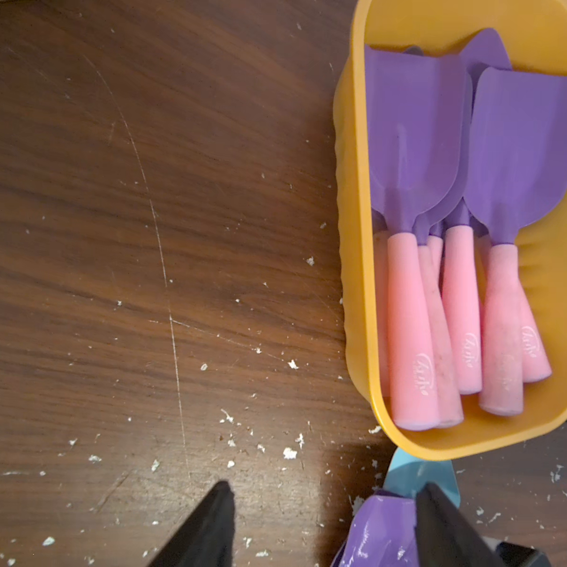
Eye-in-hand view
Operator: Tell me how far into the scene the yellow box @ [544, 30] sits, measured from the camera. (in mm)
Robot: Roughly 196 mm.
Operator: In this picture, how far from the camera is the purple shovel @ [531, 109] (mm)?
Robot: Roughly 208 mm from the viewpoint.
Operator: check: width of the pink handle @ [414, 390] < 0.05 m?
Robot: Yes
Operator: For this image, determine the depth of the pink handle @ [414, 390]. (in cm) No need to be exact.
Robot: Looks like 18 cm.
